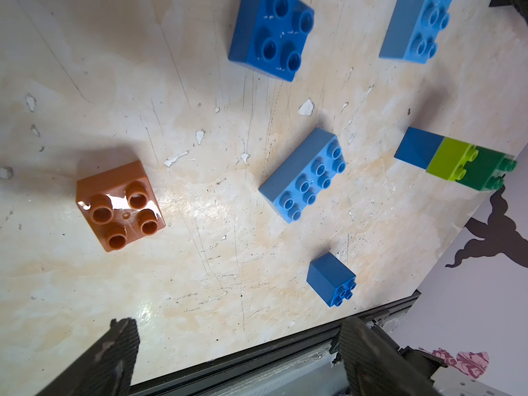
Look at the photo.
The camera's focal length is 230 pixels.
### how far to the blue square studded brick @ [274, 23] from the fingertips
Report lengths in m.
0.128

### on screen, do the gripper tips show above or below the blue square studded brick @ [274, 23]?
below

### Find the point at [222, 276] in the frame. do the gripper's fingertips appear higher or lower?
lower

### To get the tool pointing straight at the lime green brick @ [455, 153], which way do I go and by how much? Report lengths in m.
0.186 right, 0.032 up

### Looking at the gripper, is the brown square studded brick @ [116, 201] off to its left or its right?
left

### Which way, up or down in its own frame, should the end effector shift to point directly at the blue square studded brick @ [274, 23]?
up

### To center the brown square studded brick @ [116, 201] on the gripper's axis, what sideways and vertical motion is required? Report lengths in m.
0.056 left, 0.039 up

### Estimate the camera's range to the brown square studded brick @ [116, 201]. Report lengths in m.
0.108

